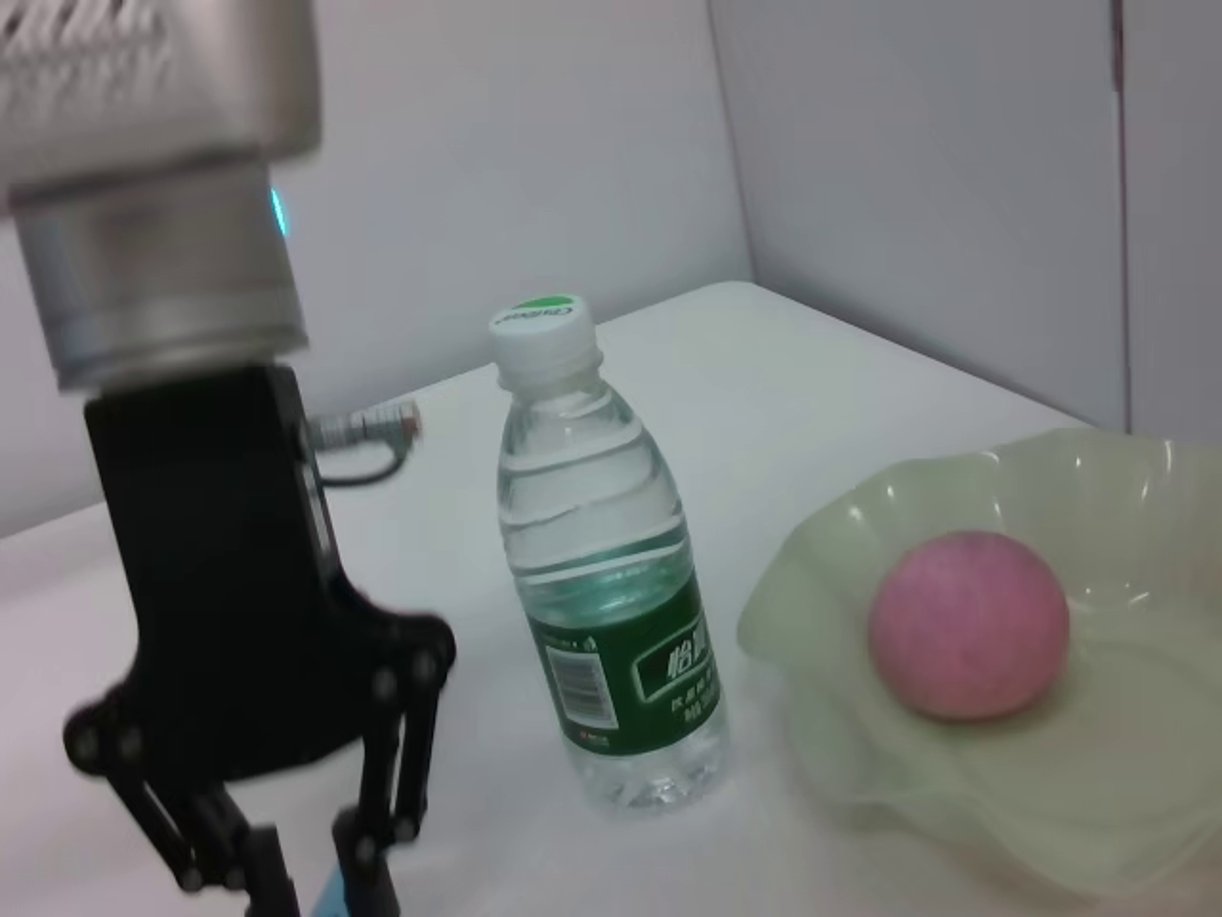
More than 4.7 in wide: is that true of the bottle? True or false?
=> false
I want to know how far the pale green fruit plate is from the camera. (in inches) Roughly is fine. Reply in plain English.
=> 16 in, roughly.
